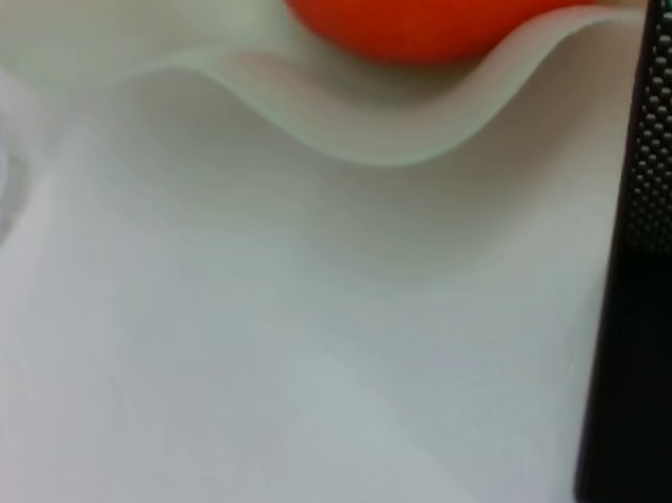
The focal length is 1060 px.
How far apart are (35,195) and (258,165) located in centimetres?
5.2

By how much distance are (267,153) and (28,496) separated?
0.089 meters

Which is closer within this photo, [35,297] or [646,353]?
[646,353]

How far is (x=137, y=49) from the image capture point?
0.222m

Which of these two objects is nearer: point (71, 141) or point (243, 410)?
point (243, 410)

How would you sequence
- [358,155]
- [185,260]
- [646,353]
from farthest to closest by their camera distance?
1. [185,260]
2. [646,353]
3. [358,155]

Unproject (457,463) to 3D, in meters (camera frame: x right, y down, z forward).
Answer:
(0.024, 0.043, 0.214)

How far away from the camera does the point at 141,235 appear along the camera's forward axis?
0.808ft

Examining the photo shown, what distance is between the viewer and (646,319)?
0.215m

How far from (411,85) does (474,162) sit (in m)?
0.024

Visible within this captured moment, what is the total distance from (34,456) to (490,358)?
0.097m

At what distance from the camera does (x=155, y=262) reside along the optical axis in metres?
0.243

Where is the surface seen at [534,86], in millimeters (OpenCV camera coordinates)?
(46, -38, 243)

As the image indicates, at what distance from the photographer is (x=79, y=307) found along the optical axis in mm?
242

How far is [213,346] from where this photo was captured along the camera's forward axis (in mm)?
233

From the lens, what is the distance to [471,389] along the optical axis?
0.219 meters

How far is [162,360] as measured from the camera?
0.234 m

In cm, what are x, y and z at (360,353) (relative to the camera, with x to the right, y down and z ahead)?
(0.5, 2.2, 22.6)

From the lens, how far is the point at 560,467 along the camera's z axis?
21.0 cm

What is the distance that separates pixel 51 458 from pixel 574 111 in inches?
5.34

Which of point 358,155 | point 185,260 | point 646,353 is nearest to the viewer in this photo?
point 358,155

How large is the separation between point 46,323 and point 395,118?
0.300 feet

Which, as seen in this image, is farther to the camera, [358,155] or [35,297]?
[35,297]
